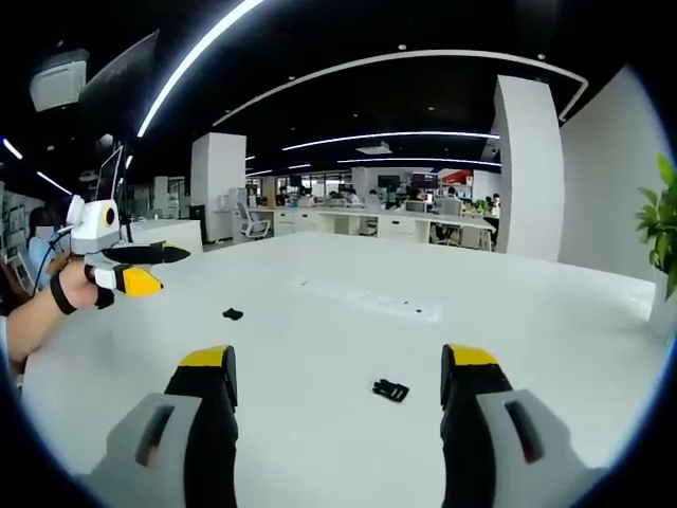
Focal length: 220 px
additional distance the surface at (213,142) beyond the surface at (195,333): 146.0 in
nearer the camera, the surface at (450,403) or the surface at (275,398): The surface at (450,403)
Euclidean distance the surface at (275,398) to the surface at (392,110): 175.2 in
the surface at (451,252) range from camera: 29.0 in
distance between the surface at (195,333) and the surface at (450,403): 12.2 in
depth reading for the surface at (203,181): 161.5 in
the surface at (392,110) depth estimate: 136.0 in
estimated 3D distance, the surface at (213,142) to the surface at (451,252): 203.6 in
